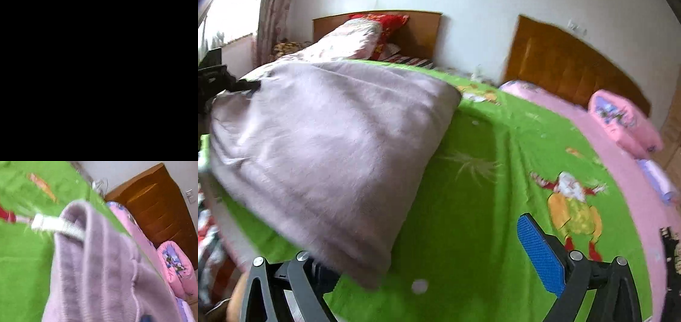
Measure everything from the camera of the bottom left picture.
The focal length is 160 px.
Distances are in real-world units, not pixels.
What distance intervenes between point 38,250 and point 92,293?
0.09 meters

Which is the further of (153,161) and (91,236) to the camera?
(153,161)

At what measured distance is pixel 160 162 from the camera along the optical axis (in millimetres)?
1477

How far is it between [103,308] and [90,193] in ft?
1.27

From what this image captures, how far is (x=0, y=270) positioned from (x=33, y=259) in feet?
0.13

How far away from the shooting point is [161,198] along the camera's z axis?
161.3 cm

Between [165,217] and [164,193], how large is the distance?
0.29 metres

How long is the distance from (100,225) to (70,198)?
197 millimetres

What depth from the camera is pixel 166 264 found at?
1.67 m

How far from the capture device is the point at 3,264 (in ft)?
0.37

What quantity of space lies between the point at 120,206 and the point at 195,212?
110.5cm

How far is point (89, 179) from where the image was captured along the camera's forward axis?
1440 mm

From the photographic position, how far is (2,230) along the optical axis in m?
0.13

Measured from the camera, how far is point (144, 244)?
139.3 centimetres

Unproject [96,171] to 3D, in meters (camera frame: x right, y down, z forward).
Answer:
(-0.039, -0.704, 1.543)

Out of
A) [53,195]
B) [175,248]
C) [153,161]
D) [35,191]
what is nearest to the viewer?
[35,191]

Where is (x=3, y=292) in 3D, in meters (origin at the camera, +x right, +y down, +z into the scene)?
(-0.070, 0.032, 0.100)

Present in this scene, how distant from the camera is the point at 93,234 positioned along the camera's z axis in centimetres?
11.4

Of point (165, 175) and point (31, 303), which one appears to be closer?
point (31, 303)

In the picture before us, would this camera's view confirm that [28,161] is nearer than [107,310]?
No

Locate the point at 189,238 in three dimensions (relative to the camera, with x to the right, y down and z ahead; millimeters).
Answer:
(1205, -90, 2004)

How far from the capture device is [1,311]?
90 mm

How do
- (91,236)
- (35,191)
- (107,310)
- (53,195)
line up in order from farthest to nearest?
(53,195), (35,191), (91,236), (107,310)
